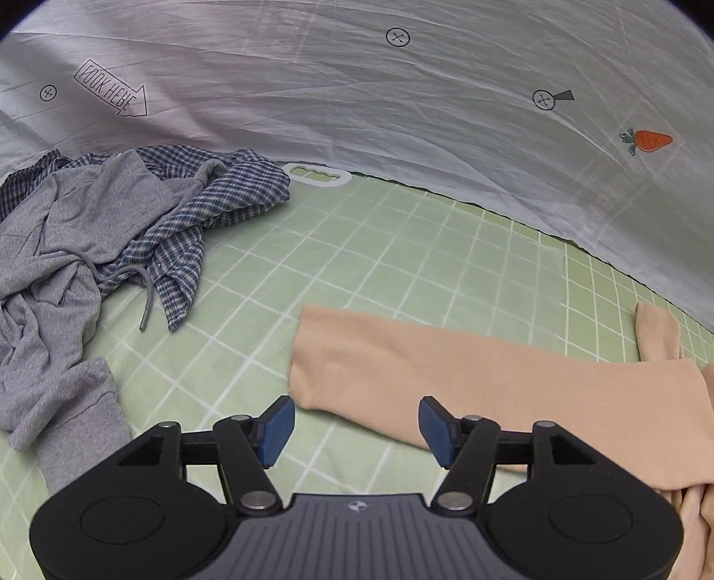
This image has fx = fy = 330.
farther target (pixel (337, 60), pixel (637, 346)): pixel (337, 60)
pixel (509, 105) depth (inches): 11.9
farther target (pixel (282, 296), pixel (529, 171)): pixel (529, 171)
